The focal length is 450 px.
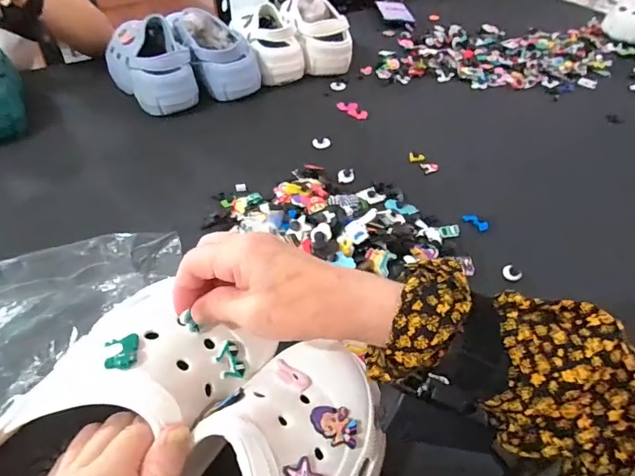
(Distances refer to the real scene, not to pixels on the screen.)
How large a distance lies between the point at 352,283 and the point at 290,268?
1.46 inches

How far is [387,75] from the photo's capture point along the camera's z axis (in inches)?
34.97

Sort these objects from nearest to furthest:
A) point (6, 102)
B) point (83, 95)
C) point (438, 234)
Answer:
point (438, 234)
point (6, 102)
point (83, 95)

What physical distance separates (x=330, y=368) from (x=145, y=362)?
0.404 ft

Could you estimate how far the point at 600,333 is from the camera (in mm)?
260

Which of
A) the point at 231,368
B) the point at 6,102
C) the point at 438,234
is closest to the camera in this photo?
the point at 231,368

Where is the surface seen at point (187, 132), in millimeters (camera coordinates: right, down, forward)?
(-206, -167, 711)

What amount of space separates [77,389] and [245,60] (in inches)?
25.76

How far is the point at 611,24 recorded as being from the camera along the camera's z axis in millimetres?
1121

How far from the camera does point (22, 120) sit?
675 millimetres

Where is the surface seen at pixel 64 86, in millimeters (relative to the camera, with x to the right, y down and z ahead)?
(-461, -276, 819)

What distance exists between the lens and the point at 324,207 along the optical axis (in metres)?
0.530

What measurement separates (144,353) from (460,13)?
5.350 ft

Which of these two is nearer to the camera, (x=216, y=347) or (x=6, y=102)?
(x=216, y=347)

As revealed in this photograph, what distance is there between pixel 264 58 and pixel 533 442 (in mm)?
749

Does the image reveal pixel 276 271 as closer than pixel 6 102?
Yes

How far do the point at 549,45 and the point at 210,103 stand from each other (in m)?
0.773

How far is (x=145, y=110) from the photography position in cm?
73.1

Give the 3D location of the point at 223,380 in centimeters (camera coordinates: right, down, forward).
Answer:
(-6.3, 9.6, 29.9)

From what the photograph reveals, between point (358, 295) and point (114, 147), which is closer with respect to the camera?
point (358, 295)

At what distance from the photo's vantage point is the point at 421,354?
0.250 m

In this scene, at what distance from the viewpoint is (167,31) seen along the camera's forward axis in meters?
0.773

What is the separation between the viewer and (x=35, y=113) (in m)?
0.734
